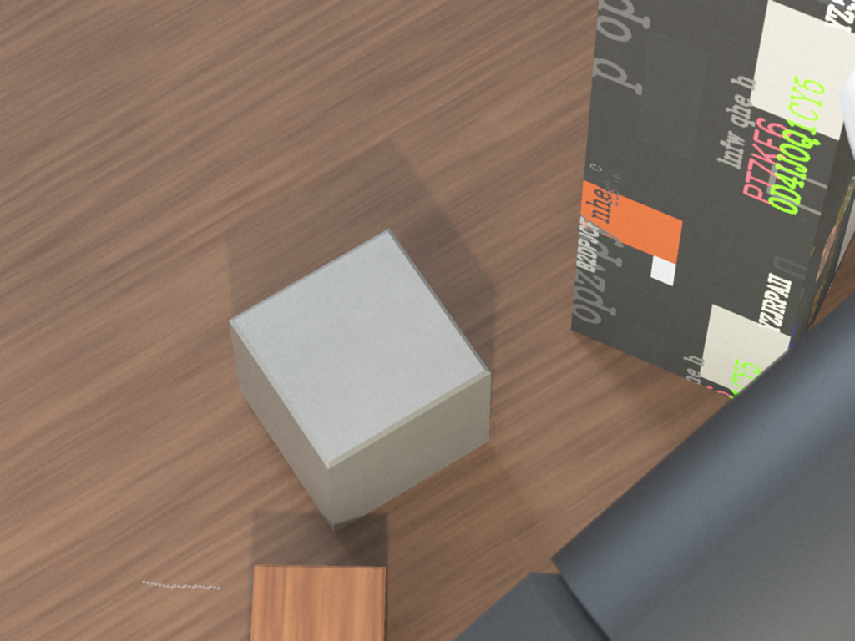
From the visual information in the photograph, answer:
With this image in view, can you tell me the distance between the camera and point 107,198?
835 mm

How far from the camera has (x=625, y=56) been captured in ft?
2.219

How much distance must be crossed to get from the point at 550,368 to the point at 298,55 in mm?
115

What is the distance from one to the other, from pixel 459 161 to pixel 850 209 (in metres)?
0.115

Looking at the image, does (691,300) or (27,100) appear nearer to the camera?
(691,300)

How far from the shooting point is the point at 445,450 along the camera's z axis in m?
0.791

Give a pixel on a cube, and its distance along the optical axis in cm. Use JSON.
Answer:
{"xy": [361, 379], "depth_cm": 76.2}

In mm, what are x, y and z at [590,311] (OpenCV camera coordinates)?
(42, -2, 801)

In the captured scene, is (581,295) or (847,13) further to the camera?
(581,295)

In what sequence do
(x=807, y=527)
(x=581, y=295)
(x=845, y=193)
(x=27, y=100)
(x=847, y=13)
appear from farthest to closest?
(x=27, y=100) → (x=581, y=295) → (x=845, y=193) → (x=847, y=13) → (x=807, y=527)

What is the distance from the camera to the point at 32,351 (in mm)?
816

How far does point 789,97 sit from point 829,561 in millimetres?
344

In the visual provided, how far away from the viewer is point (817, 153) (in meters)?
0.676

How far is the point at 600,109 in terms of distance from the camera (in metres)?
0.703

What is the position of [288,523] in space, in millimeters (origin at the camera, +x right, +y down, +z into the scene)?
(-35, 52, 796)

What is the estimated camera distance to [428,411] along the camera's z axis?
2.496ft

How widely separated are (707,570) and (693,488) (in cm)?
1.0

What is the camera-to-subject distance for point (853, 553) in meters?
0.325
